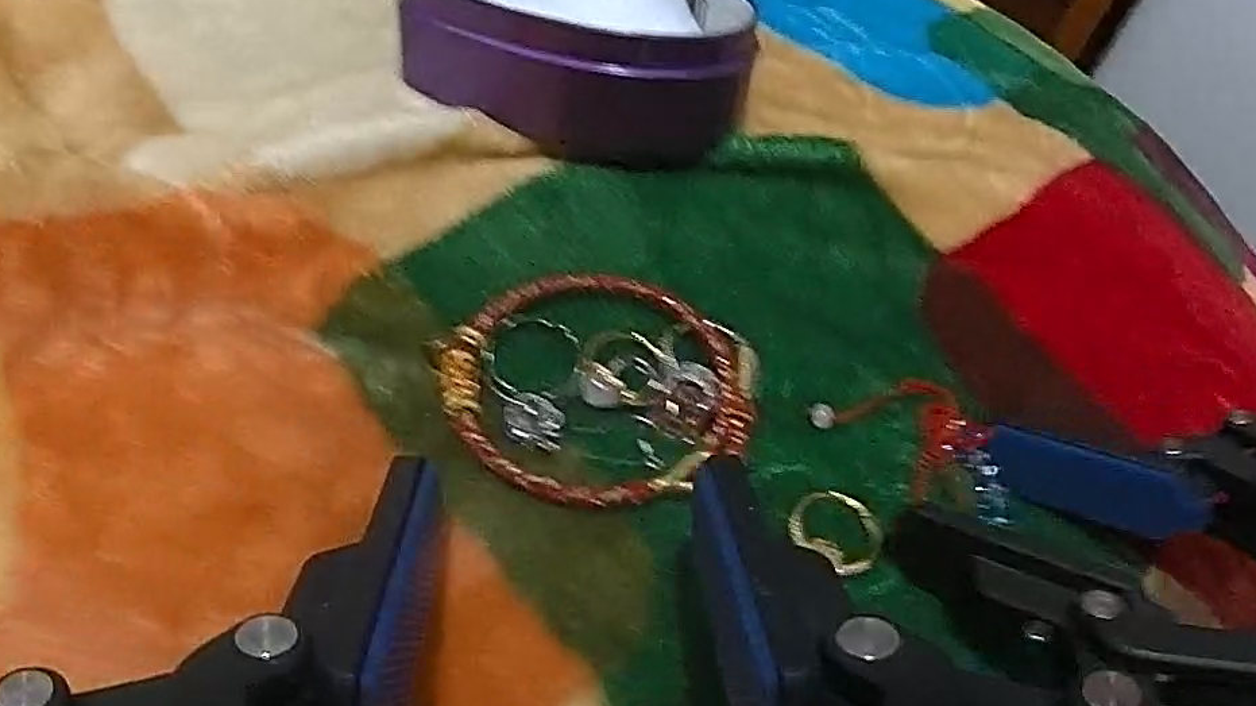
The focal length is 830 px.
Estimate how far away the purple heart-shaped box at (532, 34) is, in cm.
22.6
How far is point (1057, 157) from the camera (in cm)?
24.7
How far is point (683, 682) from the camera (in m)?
0.12
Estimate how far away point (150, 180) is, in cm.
18.2
